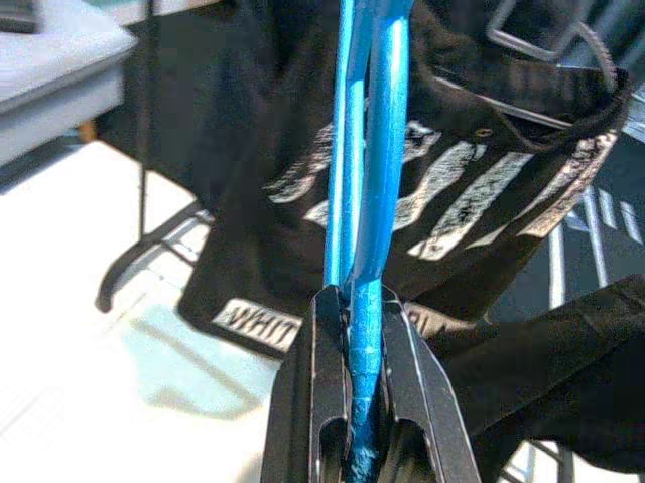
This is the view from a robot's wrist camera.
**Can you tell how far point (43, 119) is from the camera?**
About 34.5 in from the camera.

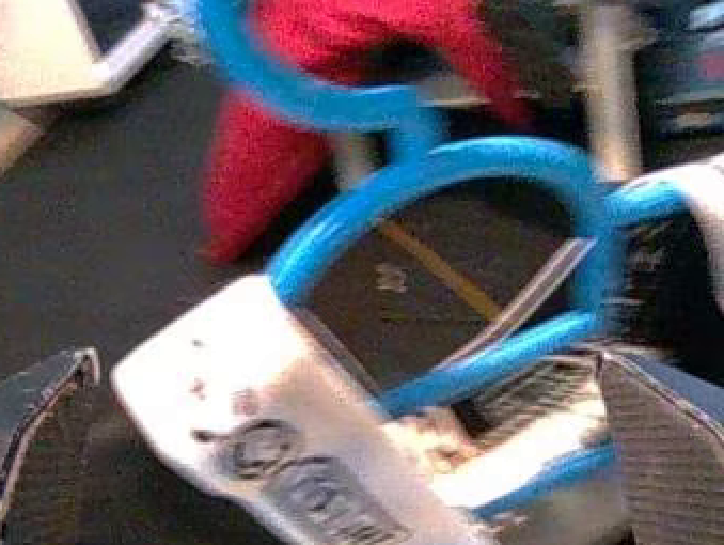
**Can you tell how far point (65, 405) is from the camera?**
About 3.5 in from the camera.

